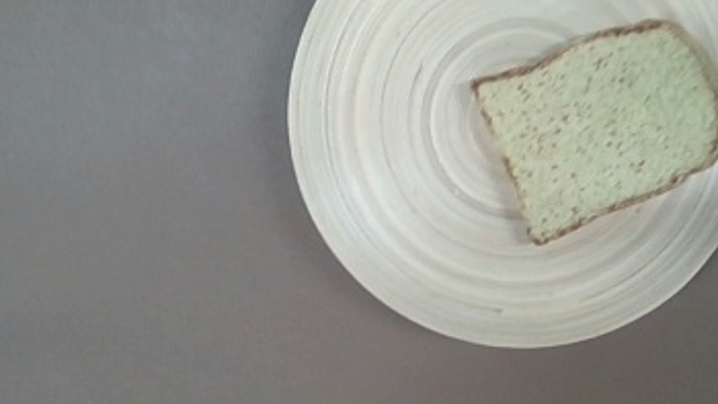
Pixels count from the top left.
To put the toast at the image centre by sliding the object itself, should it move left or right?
left
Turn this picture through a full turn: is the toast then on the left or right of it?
right
